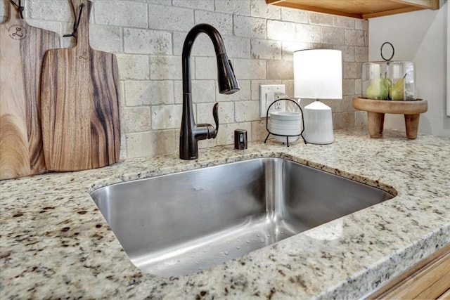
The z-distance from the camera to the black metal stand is 1.47 m.
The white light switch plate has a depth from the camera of 1.58 m.
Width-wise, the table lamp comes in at 0.16 m.
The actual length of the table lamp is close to 0.31 m.
